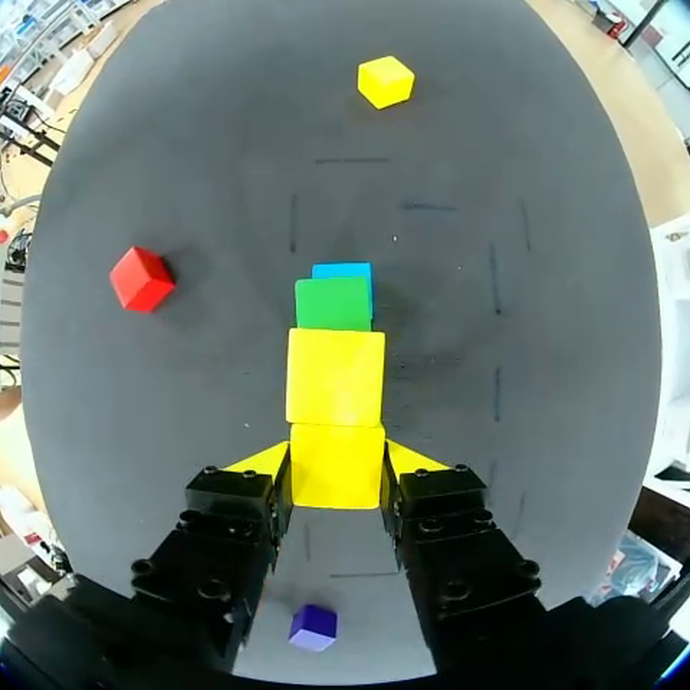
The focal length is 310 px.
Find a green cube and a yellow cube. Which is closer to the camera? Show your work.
Green cube: at (329, 302), depth ≈ 12.4 cm
Yellow cube: at (332, 365), depth ≈ 9.1 cm
Compare the depths: 9.1 < 12.4
Closer to the camera: yellow cube
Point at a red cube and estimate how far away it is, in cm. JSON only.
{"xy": [141, 279], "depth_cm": 15.5}
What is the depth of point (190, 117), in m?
0.19
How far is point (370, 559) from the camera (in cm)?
17.8
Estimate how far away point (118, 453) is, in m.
0.18
